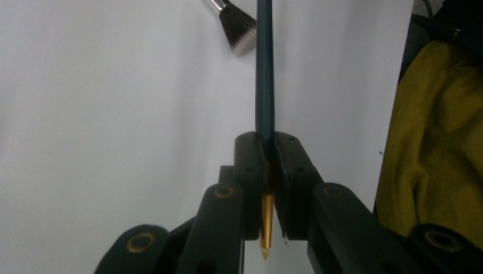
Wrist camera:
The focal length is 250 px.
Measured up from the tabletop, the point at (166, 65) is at 0.0 cm.
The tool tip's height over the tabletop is 5.1 cm.
